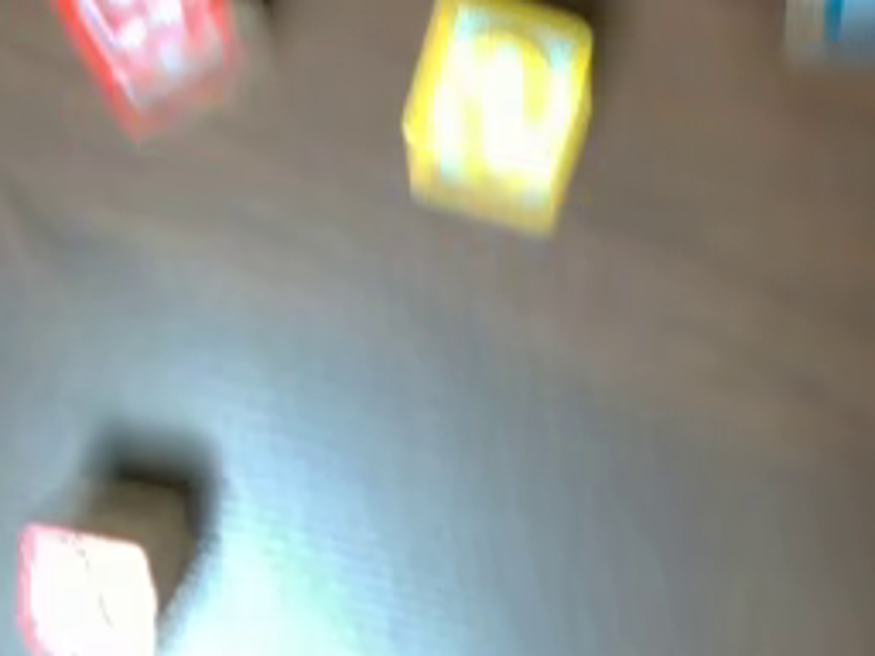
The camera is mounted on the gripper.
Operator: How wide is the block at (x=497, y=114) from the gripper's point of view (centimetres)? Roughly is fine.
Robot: 3
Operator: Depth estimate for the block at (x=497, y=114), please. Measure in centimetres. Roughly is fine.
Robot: 21
